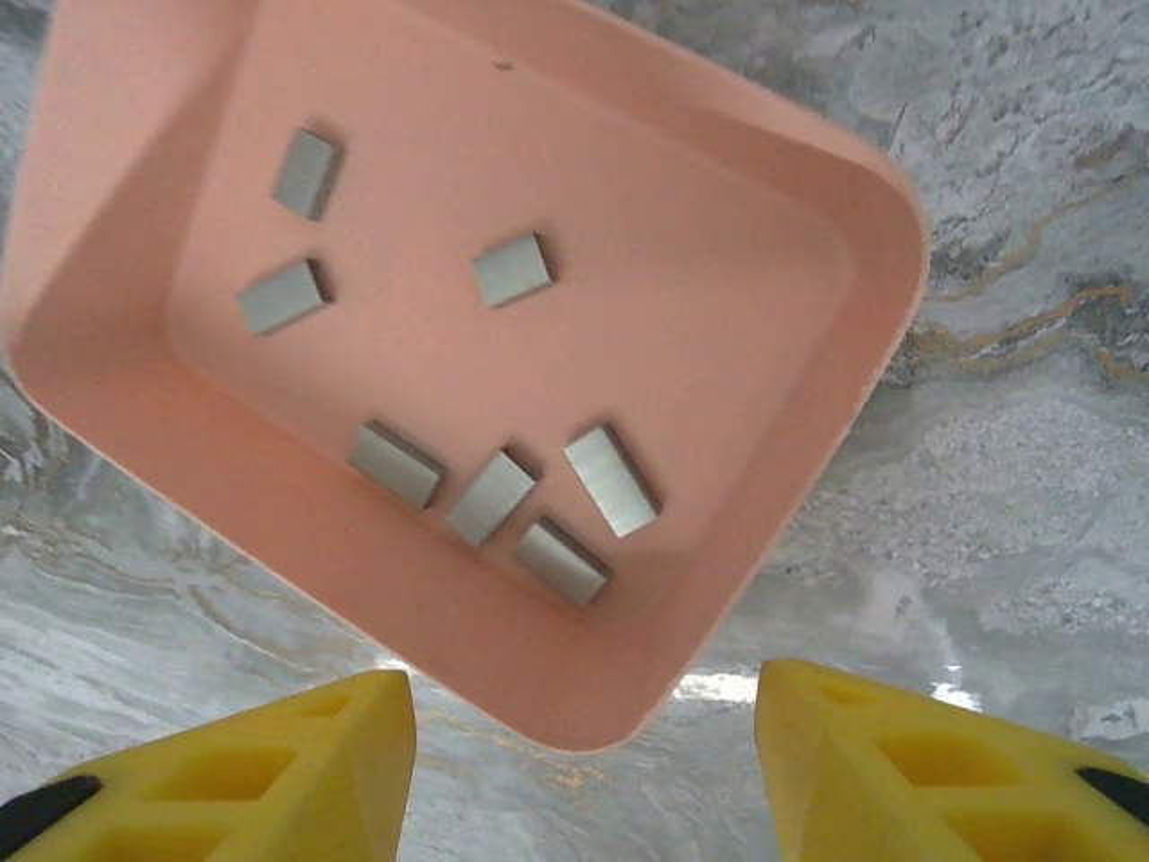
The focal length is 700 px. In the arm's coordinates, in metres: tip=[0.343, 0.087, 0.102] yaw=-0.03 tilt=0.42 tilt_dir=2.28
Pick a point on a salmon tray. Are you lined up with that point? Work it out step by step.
Salmon tray: pixel (683, 306)
Going straight down, the gripper lands at: (680, 530)
Gap right in the picture ≈ 0.001 m
Gap up in the picture ≈ 0.054 m
Picture right, in the arm's axes = (cos(yaw), sin(yaw)) = (cos(-0.03), sin(-0.03)) = (1.000, -0.030)
Picture up, in the arm's axes = (-sin(yaw), cos(yaw)) = (0.030, 1.000)
Move = gap right × picture right + gap up × picture up = 0.001 × (1.000, -0.030) + 0.054 × (0.030, 1.000) = (0.003, 0.054) m
Goal = tip + move = (0.343, 0.087) + (0.003, 0.054) = (0.346, 0.141) m
Length of the move = √(0.003² + 0.054²) = 0.054 m
Lined up (within 0.02 m)? 0.054 ≥ 0.02, so no
